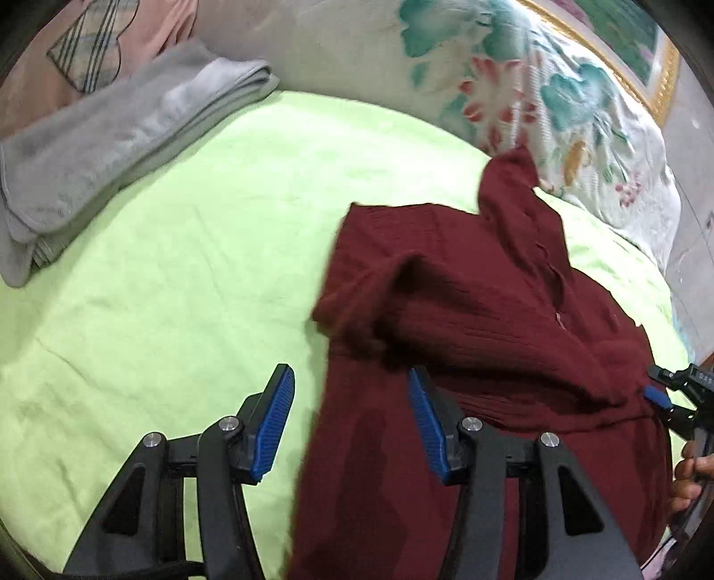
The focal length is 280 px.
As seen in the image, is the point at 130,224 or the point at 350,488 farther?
the point at 130,224

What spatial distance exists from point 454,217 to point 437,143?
0.660ft

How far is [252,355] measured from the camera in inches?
5.91

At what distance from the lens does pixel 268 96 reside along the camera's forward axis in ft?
1.184

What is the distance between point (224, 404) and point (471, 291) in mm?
160

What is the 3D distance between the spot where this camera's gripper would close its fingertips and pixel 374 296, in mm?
43

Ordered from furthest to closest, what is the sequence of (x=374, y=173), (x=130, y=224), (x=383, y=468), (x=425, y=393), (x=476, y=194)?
(x=476, y=194), (x=374, y=173), (x=130, y=224), (x=383, y=468), (x=425, y=393)

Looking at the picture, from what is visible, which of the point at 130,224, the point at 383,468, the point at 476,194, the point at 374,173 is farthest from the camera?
the point at 476,194

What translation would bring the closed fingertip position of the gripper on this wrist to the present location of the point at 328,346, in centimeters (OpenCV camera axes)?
(-1.3, -0.7, 3.0)

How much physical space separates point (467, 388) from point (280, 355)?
0.120 metres

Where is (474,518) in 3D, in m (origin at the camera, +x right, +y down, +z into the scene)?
(0.026, 0.047, 0.041)

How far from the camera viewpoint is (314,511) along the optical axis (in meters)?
0.101

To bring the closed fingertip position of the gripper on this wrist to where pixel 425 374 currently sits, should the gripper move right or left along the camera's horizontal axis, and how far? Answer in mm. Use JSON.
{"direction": "right", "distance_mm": 30}

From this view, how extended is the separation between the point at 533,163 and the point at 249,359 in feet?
1.830

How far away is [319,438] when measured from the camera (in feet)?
0.410

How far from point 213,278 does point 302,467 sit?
13.4cm

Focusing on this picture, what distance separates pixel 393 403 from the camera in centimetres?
14.5

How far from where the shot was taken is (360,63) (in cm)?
34.2

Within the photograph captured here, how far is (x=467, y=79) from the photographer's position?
0.332 metres

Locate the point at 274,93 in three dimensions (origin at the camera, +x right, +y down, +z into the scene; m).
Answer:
(-0.134, -0.362, 0.371)

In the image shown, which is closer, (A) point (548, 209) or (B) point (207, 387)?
(B) point (207, 387)

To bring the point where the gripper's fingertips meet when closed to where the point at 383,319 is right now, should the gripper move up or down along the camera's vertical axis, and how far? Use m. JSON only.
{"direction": "up", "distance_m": 0.023}

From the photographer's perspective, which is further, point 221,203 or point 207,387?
point 221,203

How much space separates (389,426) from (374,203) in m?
0.212

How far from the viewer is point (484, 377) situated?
0.164 meters

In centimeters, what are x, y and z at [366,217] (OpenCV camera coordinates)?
(1.4, -7.4, 24.0)

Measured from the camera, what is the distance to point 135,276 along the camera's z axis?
15.6 centimetres
